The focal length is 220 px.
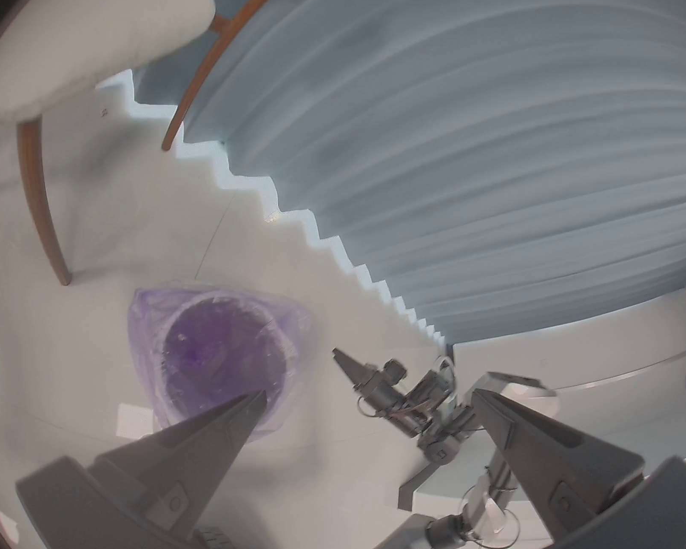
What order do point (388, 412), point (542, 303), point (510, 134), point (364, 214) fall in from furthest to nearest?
point (542, 303)
point (364, 214)
point (510, 134)
point (388, 412)

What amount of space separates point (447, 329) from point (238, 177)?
5.856 ft

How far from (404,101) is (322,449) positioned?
1.08 metres

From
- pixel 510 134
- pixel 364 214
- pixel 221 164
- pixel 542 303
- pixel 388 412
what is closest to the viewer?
pixel 388 412

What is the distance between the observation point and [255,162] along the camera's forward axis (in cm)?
60.3

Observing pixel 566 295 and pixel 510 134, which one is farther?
pixel 566 295

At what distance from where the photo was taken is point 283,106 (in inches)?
19.06

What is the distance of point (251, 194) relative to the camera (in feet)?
2.33

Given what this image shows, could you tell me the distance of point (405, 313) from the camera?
1448 millimetres

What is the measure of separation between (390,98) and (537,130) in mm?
414

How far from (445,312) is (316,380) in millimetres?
1052

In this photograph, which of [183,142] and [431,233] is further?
[431,233]

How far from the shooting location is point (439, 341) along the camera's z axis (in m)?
1.91

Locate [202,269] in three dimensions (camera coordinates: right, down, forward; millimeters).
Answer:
(-366, -17, 527)

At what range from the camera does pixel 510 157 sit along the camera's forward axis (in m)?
0.48

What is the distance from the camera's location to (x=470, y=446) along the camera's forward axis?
1.43 m

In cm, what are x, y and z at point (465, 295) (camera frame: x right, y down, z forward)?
(71.8, 12.0, 116.9)

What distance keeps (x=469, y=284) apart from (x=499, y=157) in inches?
28.54

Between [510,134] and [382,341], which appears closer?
[510,134]

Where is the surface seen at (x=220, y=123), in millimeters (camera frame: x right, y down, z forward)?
(-348, -421, 509)

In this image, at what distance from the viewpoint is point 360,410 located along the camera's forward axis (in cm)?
84.6

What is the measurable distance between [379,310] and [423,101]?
979 millimetres

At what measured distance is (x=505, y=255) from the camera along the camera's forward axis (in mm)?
820
